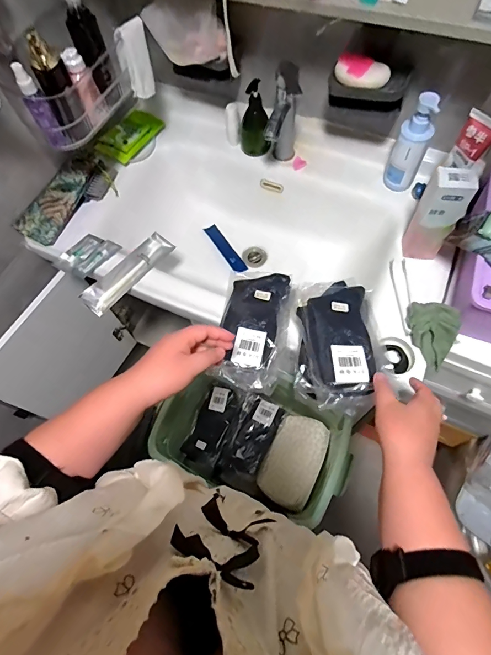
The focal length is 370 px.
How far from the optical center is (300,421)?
0.860 m

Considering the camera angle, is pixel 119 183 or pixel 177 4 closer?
pixel 177 4

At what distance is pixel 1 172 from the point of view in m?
0.654

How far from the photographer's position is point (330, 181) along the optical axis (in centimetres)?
84.1

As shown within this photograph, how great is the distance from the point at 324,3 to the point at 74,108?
419mm

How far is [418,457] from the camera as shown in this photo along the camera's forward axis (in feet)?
1.268

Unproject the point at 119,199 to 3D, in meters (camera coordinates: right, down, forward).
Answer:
(-0.283, -0.288, 0.831)

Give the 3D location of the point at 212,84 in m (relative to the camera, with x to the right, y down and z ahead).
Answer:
(-0.069, -0.498, 0.761)

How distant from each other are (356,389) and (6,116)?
71.2cm

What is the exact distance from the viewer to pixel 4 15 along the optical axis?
0.585m

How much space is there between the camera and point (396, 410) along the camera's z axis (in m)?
0.420

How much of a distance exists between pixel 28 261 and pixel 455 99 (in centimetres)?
98.3

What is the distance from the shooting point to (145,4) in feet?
2.278

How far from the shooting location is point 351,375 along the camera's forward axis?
498mm

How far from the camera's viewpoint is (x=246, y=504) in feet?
1.144

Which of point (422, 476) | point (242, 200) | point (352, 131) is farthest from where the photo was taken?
point (242, 200)

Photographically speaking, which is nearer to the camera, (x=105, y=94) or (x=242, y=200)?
(x=105, y=94)

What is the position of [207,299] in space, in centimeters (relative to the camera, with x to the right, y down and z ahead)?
(-8.6, -6.3, 83.9)

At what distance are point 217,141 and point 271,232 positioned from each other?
24.1cm

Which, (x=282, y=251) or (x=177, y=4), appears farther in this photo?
(x=282, y=251)

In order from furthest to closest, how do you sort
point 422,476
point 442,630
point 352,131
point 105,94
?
point 352,131
point 105,94
point 422,476
point 442,630

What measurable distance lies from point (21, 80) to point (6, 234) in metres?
0.284

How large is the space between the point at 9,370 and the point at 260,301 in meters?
0.562
